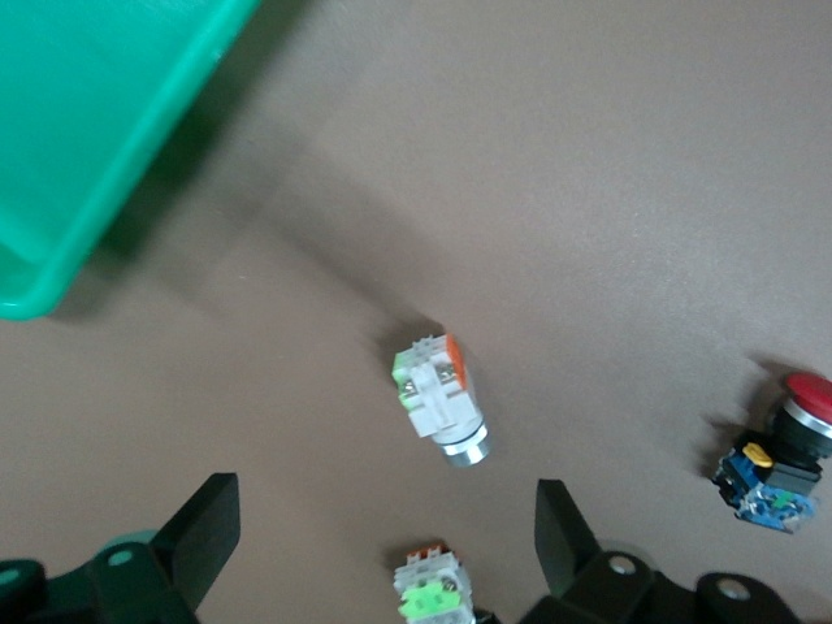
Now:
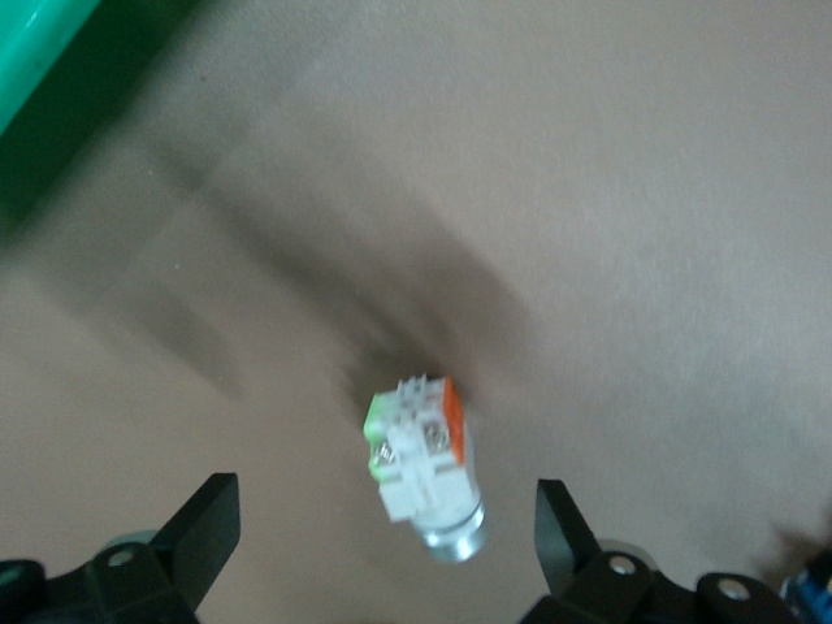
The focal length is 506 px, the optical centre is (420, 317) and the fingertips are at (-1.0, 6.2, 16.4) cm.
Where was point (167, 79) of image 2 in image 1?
[224, 146]
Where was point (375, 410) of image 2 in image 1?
[398, 361]
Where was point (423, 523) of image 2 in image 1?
[442, 437]
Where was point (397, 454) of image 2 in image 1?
[418, 388]
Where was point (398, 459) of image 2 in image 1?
[419, 391]
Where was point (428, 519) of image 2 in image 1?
[446, 434]
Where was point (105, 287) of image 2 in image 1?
[191, 299]
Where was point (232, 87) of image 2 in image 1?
[272, 146]
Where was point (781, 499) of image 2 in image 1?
[707, 395]
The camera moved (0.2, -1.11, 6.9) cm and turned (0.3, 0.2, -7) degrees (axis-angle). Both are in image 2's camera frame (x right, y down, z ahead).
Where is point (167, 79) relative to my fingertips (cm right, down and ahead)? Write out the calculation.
In image 1: (224, 146)
Lens distortion: small
Corrected for the turn = (224, 146) rotated by (-0.3, -0.2, 7) degrees = (244, 126)
Parallax in x = 244 - 167 = 77 px
Pixels from centre = 244 - 420 = -176 px
Depth = (focal length * move right - pixels from centre * move ahead) / parallax = (506 * 0.2 - (-176) * 6.9) / 77 = (101.2 - (-1214.4)) / 77 = 1315.6 / 77 = 17.1 cm
Right of the camera = (x - centre x) * depth / focal length = (167 - 420) * 17.1 / 506 = -8.6 cm
Down from the camera = (y - centre y) * depth / focal length = (79 - 317) * 17.1 / 506 = -8.0 cm
Offset = (right, down, depth) - fingertips = (-8.6, -8.0, 17.1) - (-1.0, 6.2, 16.4) = (-7.6, -14.2, 0.7) cm
Between the fingers? no
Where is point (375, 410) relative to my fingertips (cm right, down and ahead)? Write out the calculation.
In image 1: (398, 361)
Lens distortion: small
Corrected for the turn = (398, 361) rotated by (-0.3, -0.2, 7) degrees = (391, 361)
Parallax in y = 361 - 410 = -49 px
Pixels from centre = 361 - 317 = 44 px
Depth = (focal length * move down - pixels from centre * move ahead) / parallax = (506 * (-1.11) - 44 * 6.9) / (-49) = (-561.66 - 303.6) / (-49) = -865.26 / (-49) = 17.7 cm
Right of the camera = (x - centre x) * depth / focal length = (375 - 420) * 17.7 / 506 = -1.6 cm
Down from the camera = (y - centre y) * depth / focal length = (410 - 317) * 17.7 / 506 = 3.3 cm
Offset = (right, down, depth) - fingertips = (-1.6, 3.3, 17.7) - (-1.0, 6.2, 16.4) = (-0.6, -2.9, 1.3) cm
Between the fingers? no
